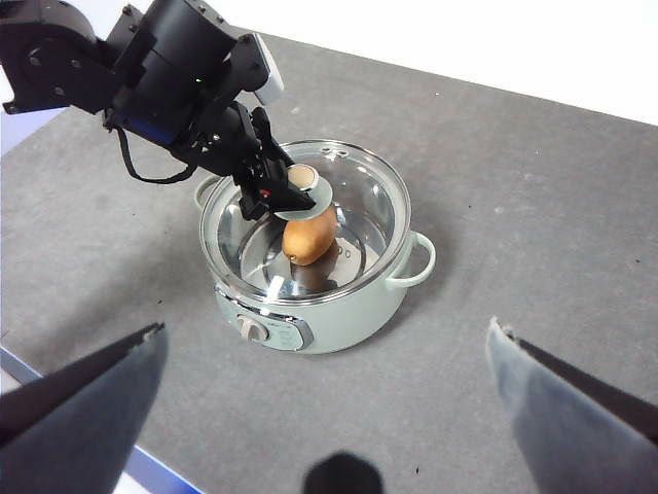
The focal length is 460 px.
How much deeper does pixel (365, 198) sit in the image than the pot at (339, 314)? -> 10.6 centimetres behind.
How much deeper does pixel (389, 151) sit in the image than the brown-orange potato at (309, 237)? -> 22.5 centimetres behind.
How much deeper does pixel (48, 199) sit in the image than pixel (156, 32)? -> 44.1 centimetres behind.
How much deeper does pixel (348, 28) sit in the image than pixel (432, 399)? -> 40.4 centimetres behind.
What is the depth value of pixel (207, 429)? -> About 52.6 centimetres.
distance pixel (365, 198) and the brown-orange potato at (309, 237) -> It comes to 9.4 centimetres.
